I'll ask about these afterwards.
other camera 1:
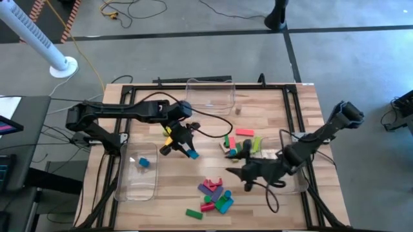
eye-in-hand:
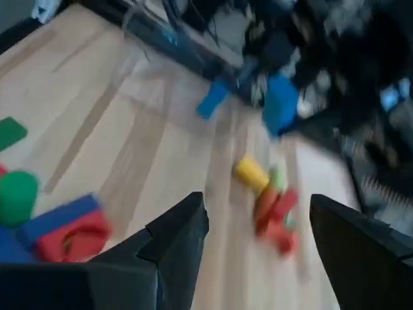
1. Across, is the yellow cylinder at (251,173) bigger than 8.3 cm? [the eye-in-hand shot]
no
